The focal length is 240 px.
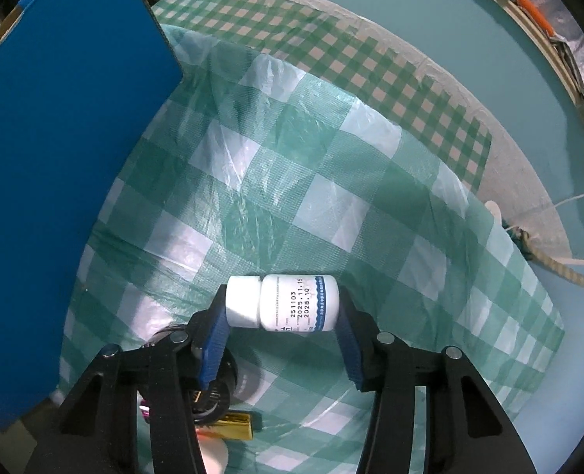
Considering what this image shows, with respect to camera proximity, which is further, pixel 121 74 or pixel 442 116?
pixel 442 116

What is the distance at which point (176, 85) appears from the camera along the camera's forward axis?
0.385 ft

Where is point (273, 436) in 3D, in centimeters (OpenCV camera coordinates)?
(-1.1, 13.9, 12.5)

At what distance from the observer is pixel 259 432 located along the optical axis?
0.407ft

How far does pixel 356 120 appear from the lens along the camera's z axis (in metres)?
0.12

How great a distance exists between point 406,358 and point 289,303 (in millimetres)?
54

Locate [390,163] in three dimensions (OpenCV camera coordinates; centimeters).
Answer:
(5.7, -4.2, 12.6)

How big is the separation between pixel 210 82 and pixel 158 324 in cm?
15.1

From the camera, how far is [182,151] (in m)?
0.12

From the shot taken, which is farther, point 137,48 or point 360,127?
point 360,127

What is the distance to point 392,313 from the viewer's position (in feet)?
0.42

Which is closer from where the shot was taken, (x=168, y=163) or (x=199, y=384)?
(x=199, y=384)

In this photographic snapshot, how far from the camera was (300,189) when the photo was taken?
0.12m

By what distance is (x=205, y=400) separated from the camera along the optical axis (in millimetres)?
96

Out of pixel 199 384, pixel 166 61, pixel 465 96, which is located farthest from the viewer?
pixel 465 96

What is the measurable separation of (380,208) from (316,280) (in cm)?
5.5

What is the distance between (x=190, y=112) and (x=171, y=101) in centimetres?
1.8

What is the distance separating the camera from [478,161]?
0.47 m

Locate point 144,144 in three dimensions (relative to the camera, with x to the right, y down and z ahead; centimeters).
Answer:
(-8.9, -5.6, 11.8)

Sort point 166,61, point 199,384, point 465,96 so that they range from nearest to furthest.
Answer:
point 199,384, point 166,61, point 465,96

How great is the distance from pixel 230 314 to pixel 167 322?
50 mm

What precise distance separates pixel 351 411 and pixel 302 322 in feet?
0.30

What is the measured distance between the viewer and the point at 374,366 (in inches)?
2.66
